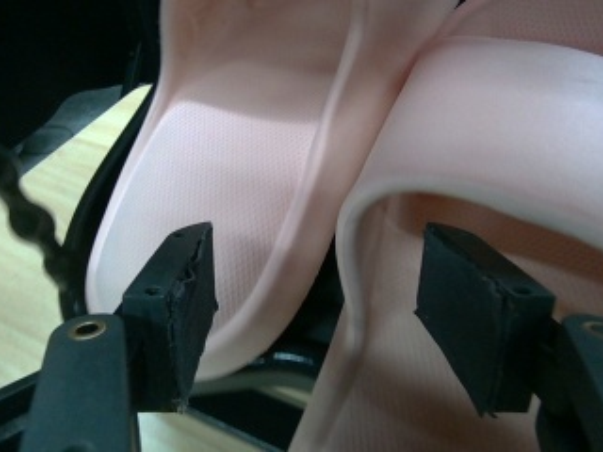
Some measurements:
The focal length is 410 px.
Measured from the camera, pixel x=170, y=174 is 16.1 cm away.
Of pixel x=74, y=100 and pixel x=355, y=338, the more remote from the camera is pixel x=74, y=100.
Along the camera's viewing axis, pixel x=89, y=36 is 129.2 cm out.
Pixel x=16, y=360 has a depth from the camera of 27.8 cm.
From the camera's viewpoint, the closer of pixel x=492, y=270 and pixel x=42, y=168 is pixel x=492, y=270.
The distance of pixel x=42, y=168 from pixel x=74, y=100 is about 113.3 cm.
